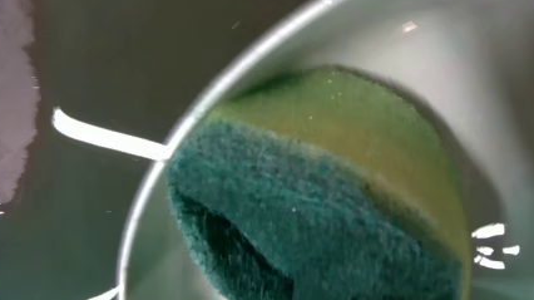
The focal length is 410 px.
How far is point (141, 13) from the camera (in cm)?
7.3
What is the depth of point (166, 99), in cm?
8.1
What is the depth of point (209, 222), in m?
0.077
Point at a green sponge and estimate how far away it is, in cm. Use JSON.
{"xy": [315, 190], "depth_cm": 6.5}
